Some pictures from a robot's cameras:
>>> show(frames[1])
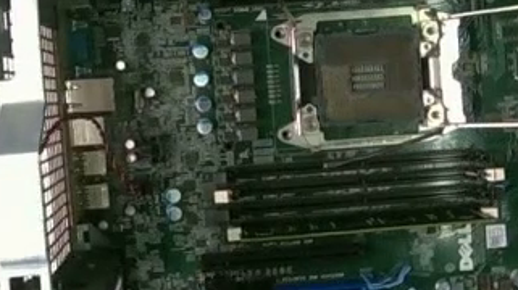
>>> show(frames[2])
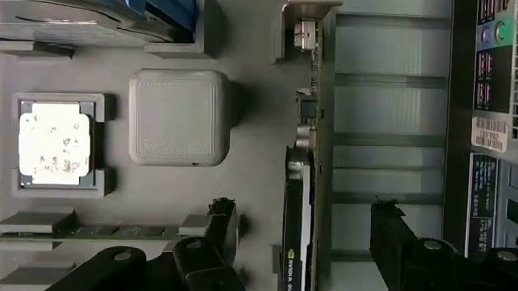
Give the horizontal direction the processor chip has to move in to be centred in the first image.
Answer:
left
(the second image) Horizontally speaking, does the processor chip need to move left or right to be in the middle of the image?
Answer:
right
